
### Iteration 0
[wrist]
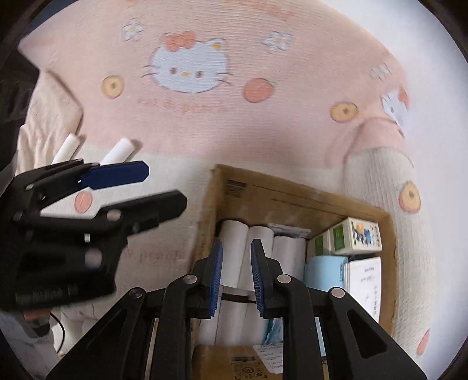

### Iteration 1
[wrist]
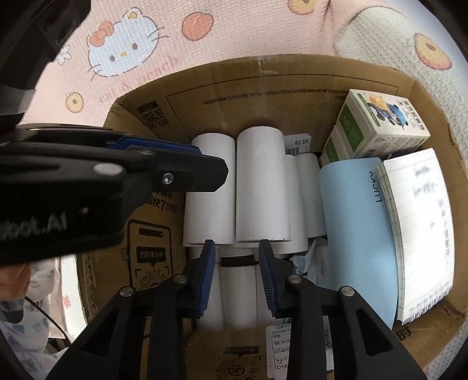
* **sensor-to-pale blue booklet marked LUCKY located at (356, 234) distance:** 4.5 inches
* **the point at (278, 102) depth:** 5.6 inches
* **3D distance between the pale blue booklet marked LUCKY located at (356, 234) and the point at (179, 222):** 7.5 inches
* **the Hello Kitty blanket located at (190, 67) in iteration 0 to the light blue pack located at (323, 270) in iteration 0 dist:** 17.2 inches
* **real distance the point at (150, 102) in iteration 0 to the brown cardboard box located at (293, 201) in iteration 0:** 15.1 inches
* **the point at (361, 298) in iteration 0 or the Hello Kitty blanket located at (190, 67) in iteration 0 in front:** the point at (361, 298) in iteration 0
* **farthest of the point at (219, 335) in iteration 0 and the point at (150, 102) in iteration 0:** the point at (150, 102) in iteration 0
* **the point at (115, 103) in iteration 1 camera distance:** 4.8 inches
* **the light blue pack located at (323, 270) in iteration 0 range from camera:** 9.1 inches
